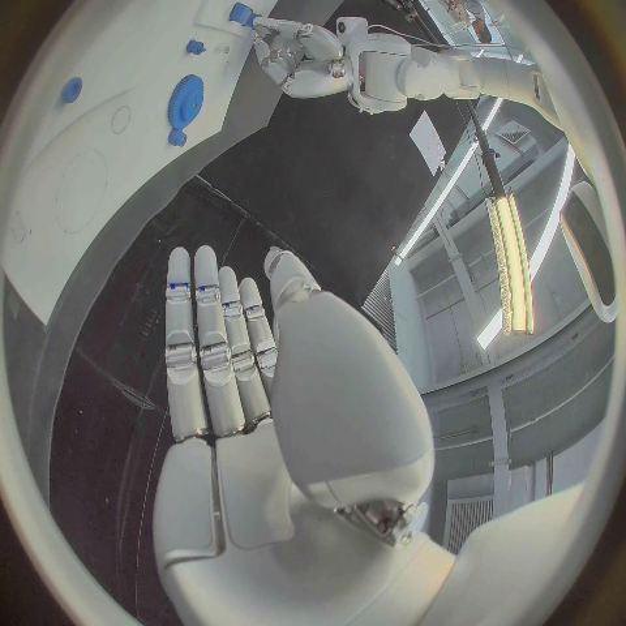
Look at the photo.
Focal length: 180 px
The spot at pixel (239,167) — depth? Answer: Approx. 74.6 centimetres.
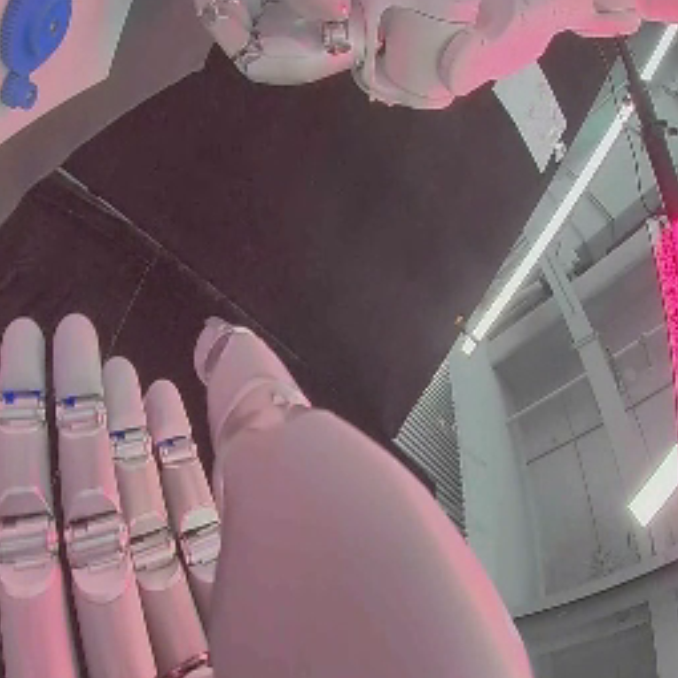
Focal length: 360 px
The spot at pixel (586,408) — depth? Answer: Approx. 237.7 centimetres.
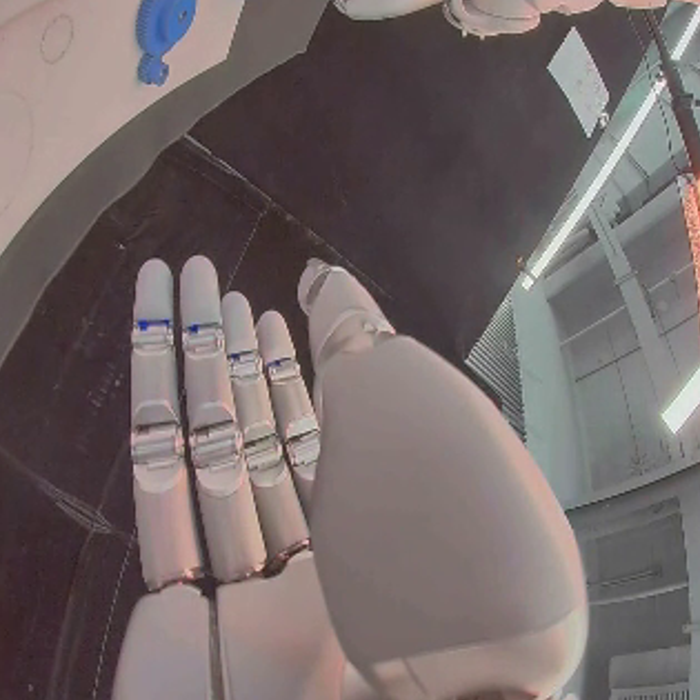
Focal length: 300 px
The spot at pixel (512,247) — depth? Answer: Approx. 101.5 centimetres.
